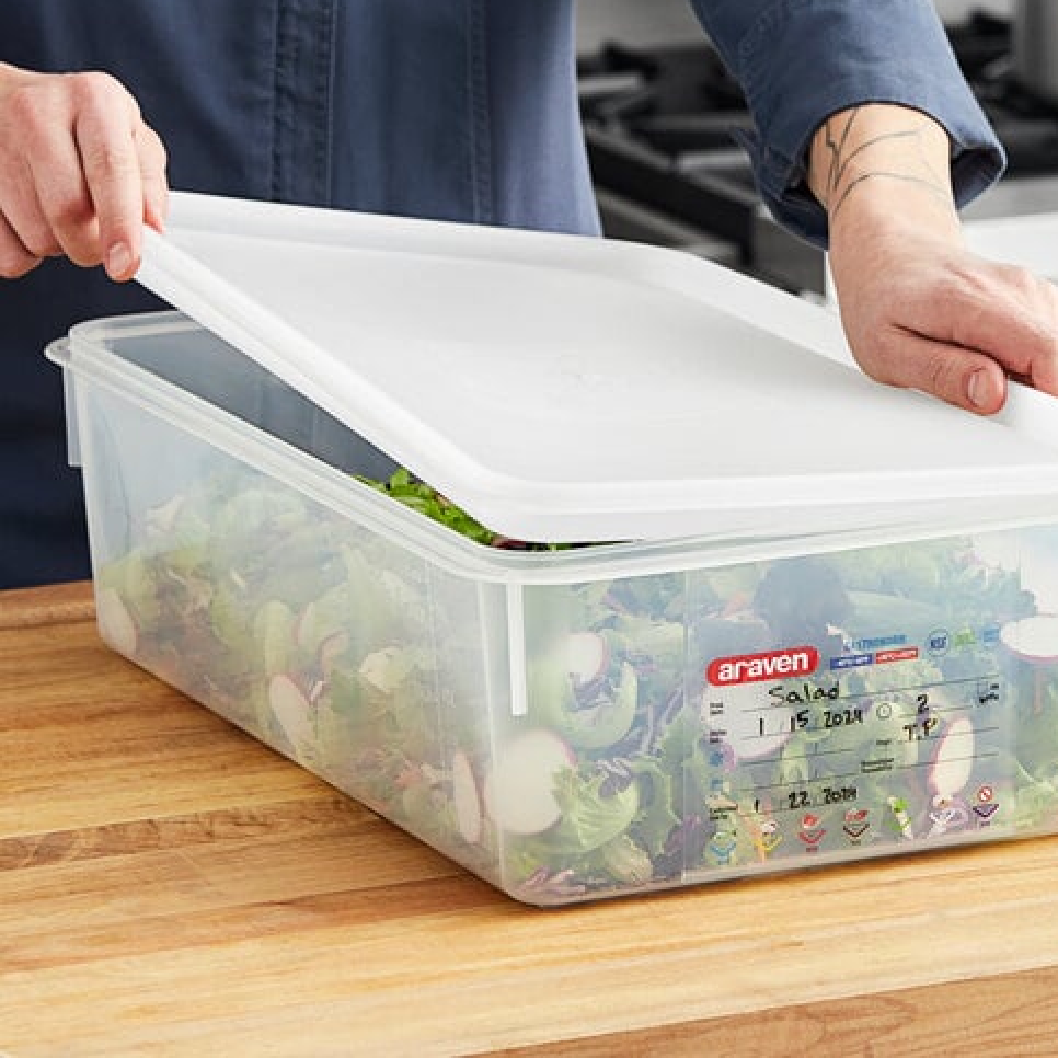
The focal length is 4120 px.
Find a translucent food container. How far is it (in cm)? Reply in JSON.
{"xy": [621, 647], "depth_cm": 173.8}
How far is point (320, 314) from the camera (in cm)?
199.7
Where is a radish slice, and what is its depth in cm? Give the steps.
Location: (526, 783)
Edge pixels: (509, 833), (548, 730)
Span in the image = sqrt((548 - 509)**2 + (833 - 730)**2) = 110 px
True span ~ 4.7 cm
Distance from the camera = focal length * true span / span in the image = 4120 * 4.7 / 110 = 176.0 cm
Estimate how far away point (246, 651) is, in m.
1.94
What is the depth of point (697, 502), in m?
1.72
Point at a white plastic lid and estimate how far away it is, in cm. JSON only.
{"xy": [603, 377], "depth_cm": 194.2}
